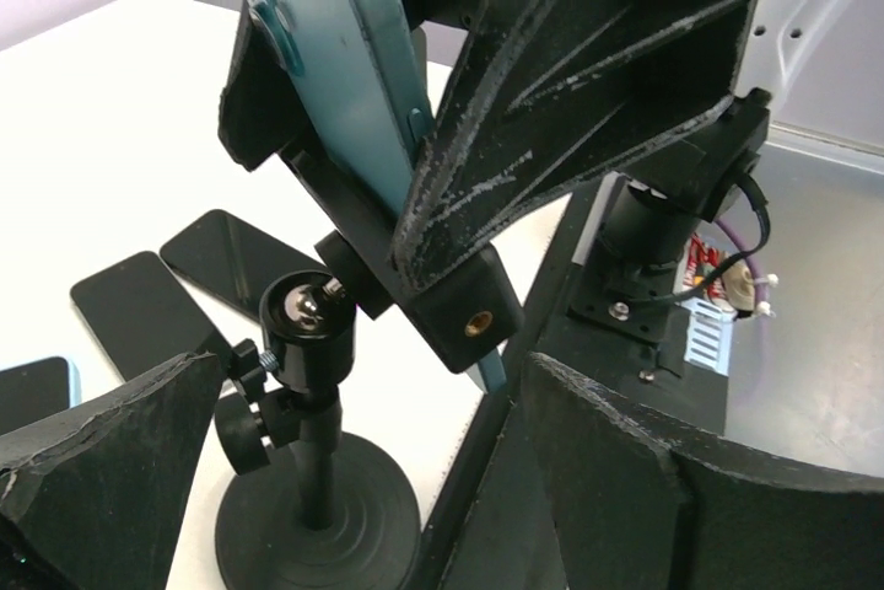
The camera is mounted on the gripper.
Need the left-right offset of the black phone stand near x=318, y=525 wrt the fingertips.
Should be 2.7 centimeters to the left.

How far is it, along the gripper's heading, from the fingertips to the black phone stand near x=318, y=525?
The black phone stand near x=318, y=525 is 1.0 centimeters ahead.

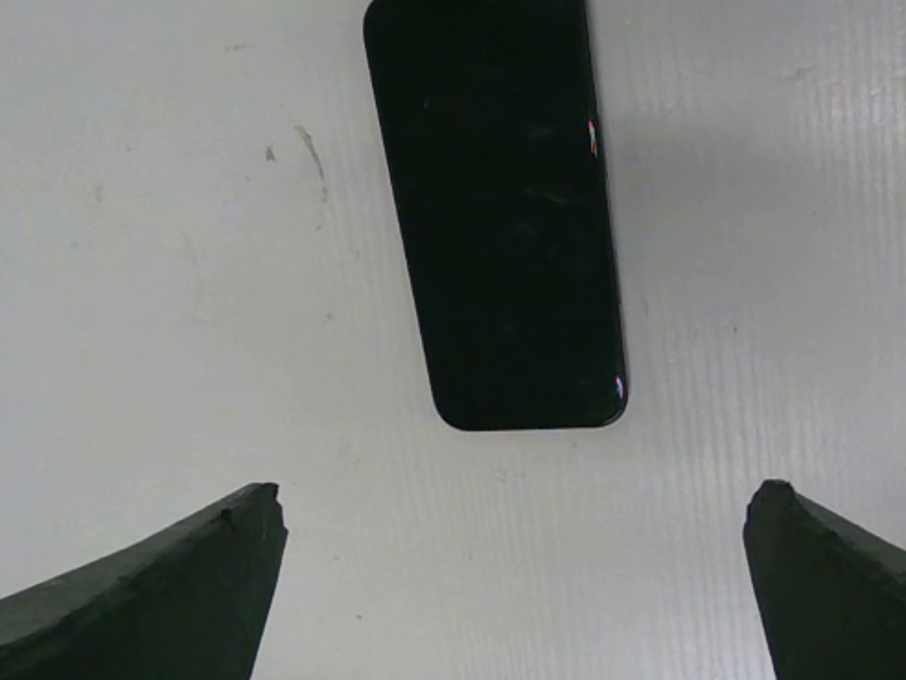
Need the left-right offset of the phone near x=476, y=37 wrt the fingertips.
Should be 0.8 centimeters to the left.

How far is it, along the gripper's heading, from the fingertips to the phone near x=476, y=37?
The phone near x=476, y=37 is 16.1 centimeters ahead.

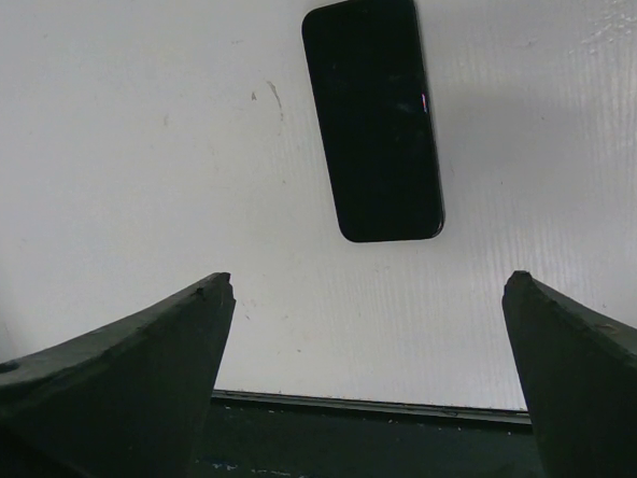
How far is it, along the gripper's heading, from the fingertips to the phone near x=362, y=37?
The phone near x=362, y=37 is 17.9 centimeters ahead.

